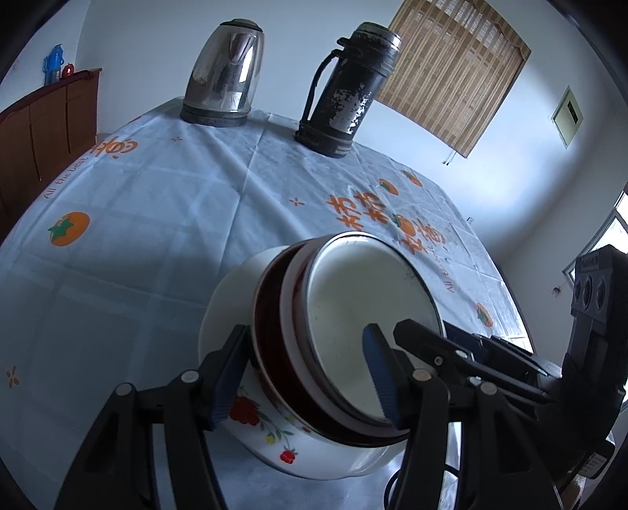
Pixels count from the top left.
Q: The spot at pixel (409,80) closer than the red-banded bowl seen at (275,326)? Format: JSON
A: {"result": false}
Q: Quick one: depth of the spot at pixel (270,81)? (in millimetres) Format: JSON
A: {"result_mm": 1272}
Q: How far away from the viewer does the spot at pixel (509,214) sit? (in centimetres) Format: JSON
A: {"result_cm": 203.3}
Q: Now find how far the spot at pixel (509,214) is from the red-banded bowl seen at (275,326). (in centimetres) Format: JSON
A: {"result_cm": 315.8}
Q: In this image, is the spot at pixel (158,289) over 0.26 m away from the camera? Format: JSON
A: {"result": false}
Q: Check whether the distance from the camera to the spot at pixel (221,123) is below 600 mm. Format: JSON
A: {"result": true}
